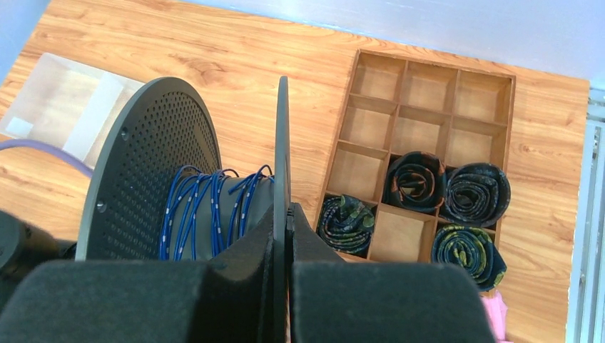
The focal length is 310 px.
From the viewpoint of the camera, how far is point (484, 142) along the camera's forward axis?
51.0 centimetres

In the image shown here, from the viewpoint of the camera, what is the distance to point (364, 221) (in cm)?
43.6

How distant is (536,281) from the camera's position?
1.483 feet

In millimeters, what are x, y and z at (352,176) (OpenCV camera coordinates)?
(89, 12, 517)

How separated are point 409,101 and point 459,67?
94 mm

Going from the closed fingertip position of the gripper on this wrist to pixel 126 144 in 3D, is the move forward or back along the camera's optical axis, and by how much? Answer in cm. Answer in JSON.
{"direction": "back", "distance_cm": 2.9}

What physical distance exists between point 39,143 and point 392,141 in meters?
0.634

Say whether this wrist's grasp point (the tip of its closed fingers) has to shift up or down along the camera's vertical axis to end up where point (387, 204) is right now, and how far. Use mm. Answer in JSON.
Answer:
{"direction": "down", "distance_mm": 33}

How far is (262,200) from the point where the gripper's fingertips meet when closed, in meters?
0.018

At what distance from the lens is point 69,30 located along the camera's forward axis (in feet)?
2.181

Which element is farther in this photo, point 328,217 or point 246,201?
point 328,217

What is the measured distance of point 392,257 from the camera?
0.478 metres

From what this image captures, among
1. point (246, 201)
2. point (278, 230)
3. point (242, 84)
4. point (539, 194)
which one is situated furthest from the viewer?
point (242, 84)

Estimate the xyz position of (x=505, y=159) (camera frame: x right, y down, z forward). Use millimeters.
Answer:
(309, -15, 456)

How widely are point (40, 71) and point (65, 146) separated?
158 millimetres

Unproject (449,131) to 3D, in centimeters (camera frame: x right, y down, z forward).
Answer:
(23.4, -5.9, 47.8)

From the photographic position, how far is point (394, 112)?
1.687 ft

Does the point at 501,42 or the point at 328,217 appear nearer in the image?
the point at 328,217

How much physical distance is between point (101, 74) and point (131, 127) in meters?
0.574

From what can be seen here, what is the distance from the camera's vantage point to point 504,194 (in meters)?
0.422

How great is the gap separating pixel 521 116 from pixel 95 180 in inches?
24.38

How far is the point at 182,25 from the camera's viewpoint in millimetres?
639

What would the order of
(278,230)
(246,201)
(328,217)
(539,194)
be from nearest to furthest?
(278,230) → (246,201) → (328,217) → (539,194)

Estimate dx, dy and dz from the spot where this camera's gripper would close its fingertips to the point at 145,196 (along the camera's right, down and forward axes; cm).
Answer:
(-6.2, -0.8, -1.6)

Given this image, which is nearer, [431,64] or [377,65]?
[431,64]

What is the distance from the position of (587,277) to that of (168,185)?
2.046ft

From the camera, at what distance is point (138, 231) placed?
0.130m
